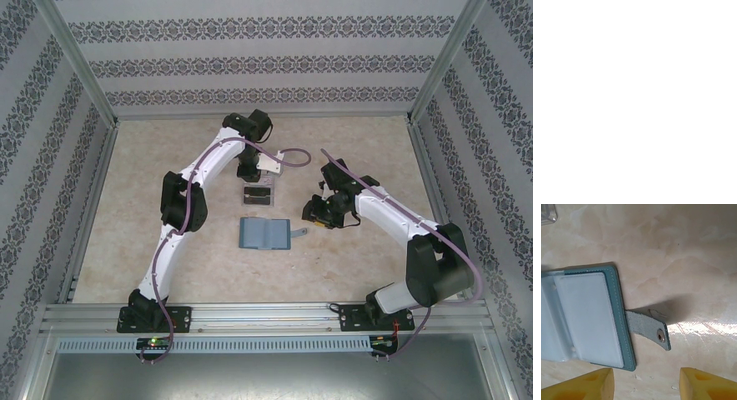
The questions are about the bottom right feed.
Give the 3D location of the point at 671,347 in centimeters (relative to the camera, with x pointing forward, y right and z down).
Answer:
(17.1, 2.8, 4.0)

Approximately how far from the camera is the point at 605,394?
0.077 m

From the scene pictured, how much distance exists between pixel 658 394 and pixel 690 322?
0.092 meters

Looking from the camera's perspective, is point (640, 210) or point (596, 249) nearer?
point (640, 210)

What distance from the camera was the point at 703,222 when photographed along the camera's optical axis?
126 mm

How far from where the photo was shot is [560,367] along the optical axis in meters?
0.261

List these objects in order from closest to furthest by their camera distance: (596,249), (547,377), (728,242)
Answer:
(728,242) < (596,249) < (547,377)

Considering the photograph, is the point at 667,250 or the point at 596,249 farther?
the point at 596,249

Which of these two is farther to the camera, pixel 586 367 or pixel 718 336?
pixel 586 367

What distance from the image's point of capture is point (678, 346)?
0.552ft

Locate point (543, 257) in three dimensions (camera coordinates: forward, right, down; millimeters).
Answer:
(202, -96, -45)

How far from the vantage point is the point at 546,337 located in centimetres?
22.0

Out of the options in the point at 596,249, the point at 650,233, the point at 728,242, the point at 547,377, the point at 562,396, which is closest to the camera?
the point at 562,396

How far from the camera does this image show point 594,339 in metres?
0.199

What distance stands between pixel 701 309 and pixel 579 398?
107 millimetres

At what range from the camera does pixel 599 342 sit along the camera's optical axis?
0.197 meters

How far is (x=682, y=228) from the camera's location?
13.3cm

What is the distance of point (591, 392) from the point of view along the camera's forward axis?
0.068 metres

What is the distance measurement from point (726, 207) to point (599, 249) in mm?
101

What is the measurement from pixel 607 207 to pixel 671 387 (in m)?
0.166

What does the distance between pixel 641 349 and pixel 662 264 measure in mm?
84

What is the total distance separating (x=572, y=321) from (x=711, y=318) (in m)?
0.133

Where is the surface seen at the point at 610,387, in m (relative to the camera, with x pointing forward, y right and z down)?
(0.087, -0.012, 0.037)
